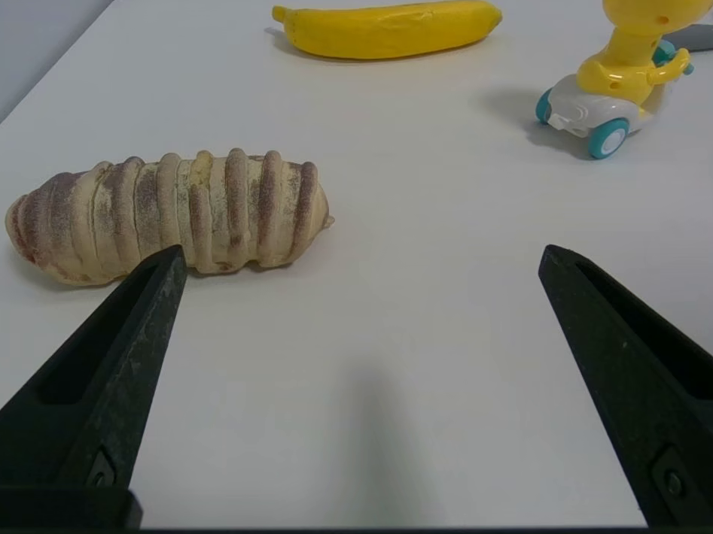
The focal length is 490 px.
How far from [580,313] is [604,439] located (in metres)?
0.104

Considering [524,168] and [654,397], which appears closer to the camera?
[654,397]

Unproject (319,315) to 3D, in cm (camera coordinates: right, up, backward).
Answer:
(-1.7, -2.2, -22.3)

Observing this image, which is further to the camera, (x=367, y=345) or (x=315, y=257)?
(x=315, y=257)

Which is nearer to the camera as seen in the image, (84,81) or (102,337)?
(102,337)

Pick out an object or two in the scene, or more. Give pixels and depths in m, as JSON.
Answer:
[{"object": "bread loaf", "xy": [169, 216], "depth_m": 0.213}]

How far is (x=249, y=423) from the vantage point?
0.607 feet

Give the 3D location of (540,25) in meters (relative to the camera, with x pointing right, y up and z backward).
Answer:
(0.176, 0.231, -0.477)

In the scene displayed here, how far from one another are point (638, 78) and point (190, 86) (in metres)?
0.311

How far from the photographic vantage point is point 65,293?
228mm

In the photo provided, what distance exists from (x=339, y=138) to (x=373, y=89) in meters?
0.073

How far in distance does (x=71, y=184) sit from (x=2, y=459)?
192mm

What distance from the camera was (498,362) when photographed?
0.683ft

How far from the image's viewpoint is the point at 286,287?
0.234 meters

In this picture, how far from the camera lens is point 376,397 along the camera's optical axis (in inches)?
7.67

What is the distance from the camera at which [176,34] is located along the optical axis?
45.9 cm

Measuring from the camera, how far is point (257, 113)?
353 millimetres

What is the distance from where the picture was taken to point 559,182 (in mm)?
299
